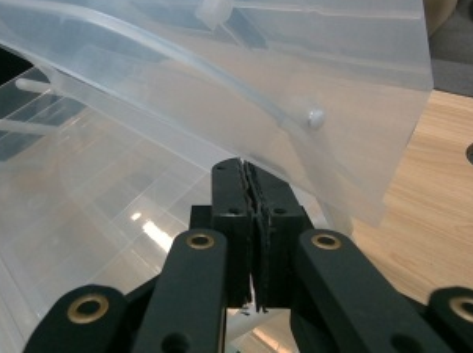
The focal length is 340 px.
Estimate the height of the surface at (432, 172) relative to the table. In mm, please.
0 millimeters.
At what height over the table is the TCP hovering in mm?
202 millimeters.
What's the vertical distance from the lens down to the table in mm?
284 millimeters.
